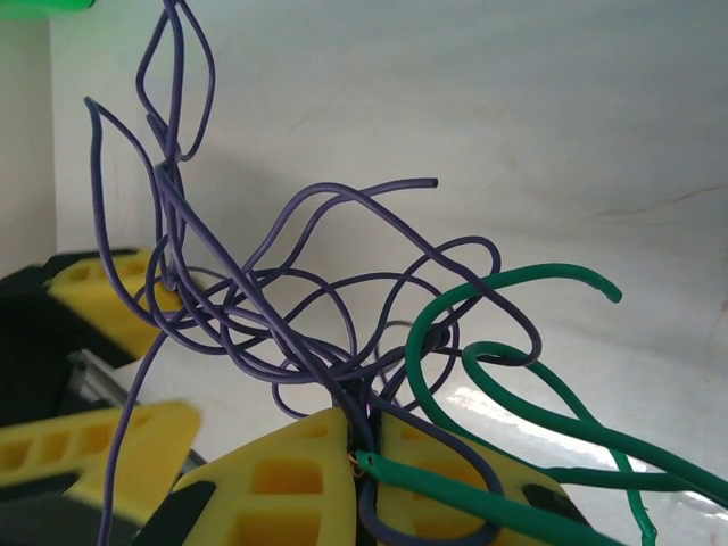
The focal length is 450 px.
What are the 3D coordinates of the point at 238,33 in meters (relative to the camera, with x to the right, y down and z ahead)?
(-0.077, -0.150, 0.278)

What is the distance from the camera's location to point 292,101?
0.249 meters

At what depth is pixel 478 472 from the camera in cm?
6.8

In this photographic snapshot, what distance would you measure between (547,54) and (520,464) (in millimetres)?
146

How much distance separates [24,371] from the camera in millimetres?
184

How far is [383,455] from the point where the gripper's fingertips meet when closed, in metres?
0.023

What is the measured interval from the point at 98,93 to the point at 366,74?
1.162ft

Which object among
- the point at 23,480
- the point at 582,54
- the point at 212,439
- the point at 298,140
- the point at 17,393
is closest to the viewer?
the point at 23,480

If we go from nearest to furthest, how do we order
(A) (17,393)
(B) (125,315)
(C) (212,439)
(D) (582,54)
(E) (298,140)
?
(D) (582,54) → (A) (17,393) → (B) (125,315) → (E) (298,140) → (C) (212,439)

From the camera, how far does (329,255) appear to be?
0.239 meters

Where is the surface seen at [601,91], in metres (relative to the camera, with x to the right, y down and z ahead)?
(0.080, -0.060, 0.147)

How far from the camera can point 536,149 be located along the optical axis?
0.535 ft

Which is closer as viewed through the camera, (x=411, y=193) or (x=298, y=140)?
(x=411, y=193)

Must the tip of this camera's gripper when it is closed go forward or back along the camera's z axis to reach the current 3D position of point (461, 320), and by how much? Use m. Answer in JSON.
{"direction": "forward", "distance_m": 0.096}

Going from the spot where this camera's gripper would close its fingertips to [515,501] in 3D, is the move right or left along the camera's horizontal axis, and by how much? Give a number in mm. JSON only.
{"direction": "right", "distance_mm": 19}

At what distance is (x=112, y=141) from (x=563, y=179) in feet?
1.369

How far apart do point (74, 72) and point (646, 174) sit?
555 millimetres

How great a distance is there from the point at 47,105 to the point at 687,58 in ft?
2.242

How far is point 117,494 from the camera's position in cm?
13.4

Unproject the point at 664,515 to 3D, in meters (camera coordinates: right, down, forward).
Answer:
(0.099, 0.079, 0.145)

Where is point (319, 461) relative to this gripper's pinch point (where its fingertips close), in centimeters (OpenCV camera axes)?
(-0.8, -0.4, -2.4)

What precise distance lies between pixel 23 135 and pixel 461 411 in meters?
0.644

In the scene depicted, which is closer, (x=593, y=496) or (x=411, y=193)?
(x=593, y=496)

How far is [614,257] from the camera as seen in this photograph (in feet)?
0.488

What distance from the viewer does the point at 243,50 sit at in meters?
0.275

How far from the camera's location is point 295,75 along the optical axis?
246 millimetres

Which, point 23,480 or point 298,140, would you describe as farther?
point 298,140
